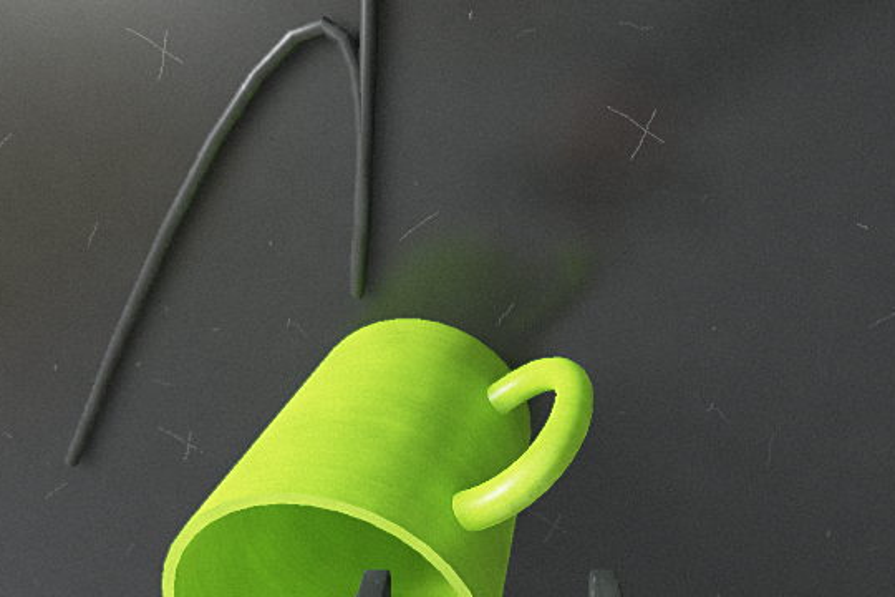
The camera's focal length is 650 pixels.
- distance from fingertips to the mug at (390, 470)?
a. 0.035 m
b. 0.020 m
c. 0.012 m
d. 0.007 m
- a
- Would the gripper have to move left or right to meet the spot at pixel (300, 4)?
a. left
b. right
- a
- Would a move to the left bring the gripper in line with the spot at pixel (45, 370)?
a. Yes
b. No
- a
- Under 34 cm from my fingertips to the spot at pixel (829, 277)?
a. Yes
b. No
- a
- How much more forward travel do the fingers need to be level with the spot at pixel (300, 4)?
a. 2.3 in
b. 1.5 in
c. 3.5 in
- c
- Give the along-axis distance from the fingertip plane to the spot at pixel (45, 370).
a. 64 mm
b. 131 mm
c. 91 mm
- b
